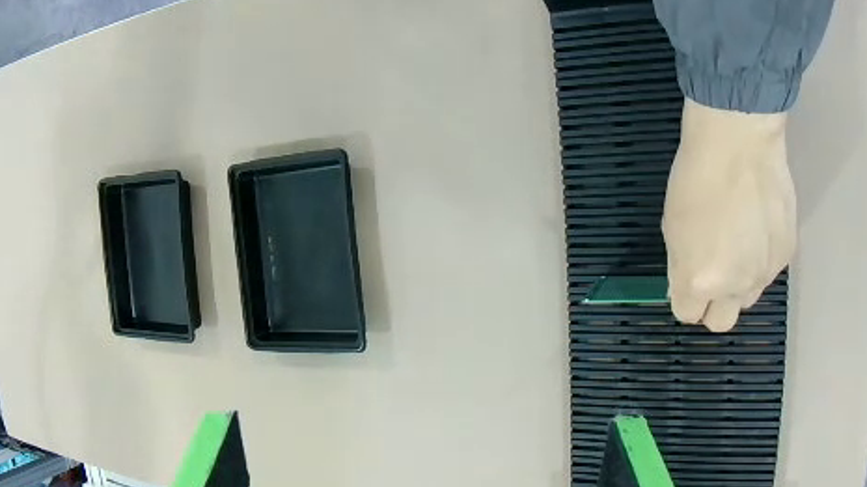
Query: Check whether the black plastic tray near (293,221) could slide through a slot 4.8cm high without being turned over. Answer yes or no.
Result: yes
